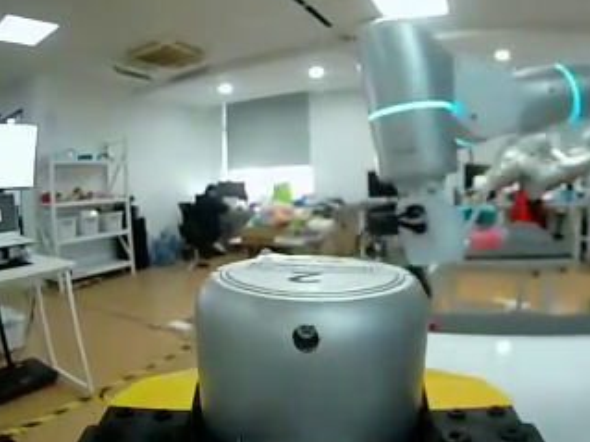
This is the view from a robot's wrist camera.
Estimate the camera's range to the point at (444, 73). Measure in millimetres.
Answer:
I'd estimate 405 mm.
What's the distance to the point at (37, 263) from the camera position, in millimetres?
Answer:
I'd estimate 1706 mm.
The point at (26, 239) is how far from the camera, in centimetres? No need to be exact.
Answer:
About 173 cm from the camera.
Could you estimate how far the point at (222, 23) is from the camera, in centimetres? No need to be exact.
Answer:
Roughly 331 cm from the viewpoint.
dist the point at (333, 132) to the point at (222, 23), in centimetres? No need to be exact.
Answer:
Somewhere around 259 cm.
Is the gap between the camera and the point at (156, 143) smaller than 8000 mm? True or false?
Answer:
true
